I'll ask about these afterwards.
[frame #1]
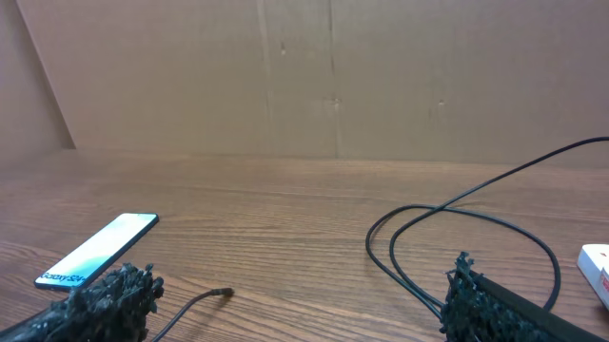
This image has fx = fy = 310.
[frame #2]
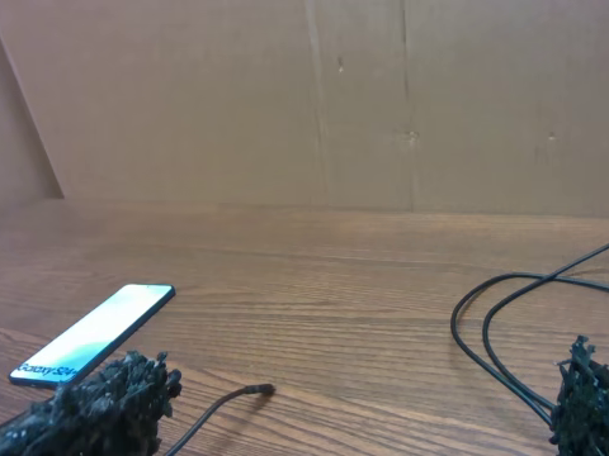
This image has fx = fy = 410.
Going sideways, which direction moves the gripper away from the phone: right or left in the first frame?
Right
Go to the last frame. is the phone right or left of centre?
Left
